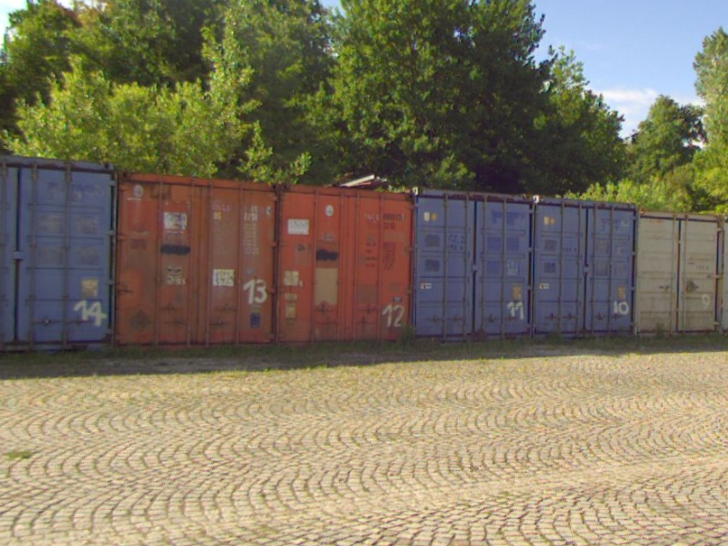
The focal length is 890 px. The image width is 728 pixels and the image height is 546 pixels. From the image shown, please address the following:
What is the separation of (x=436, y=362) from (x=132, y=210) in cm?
501

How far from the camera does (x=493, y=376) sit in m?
11.0

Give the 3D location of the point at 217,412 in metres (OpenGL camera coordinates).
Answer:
(-1.32, -1.23, -8.37)

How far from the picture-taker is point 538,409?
8.92 metres

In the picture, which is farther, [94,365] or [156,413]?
[94,365]

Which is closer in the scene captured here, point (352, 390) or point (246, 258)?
point (352, 390)

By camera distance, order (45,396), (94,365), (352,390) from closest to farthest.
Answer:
(45,396) < (352,390) < (94,365)

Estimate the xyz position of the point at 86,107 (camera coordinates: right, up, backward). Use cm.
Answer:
(-542, 313, -1820)

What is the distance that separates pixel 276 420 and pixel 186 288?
6081 mm

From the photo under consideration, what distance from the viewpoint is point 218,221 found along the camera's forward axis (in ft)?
45.9

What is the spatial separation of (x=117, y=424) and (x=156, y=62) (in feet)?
79.5

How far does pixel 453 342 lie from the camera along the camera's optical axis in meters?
14.3

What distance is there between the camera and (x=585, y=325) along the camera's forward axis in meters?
17.2

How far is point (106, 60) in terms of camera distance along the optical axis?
99.3ft

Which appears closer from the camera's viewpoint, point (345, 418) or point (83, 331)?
point (345, 418)

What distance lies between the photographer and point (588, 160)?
129 ft

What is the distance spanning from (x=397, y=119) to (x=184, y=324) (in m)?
23.8

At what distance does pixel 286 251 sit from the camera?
1446 centimetres

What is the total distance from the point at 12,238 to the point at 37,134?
605 centimetres

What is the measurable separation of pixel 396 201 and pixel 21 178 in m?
5.80

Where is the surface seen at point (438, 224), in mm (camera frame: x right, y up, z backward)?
(1358, 833, -15691)

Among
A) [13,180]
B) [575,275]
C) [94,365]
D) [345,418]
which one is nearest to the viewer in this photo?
[345,418]

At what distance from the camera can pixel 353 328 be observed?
15.0 m
